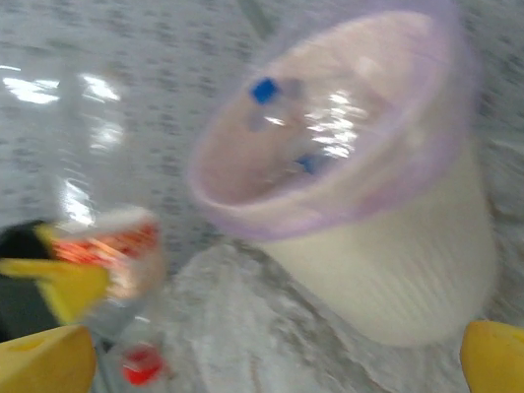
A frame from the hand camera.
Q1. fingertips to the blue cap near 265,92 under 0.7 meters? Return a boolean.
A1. true

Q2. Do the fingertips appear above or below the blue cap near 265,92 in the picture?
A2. below

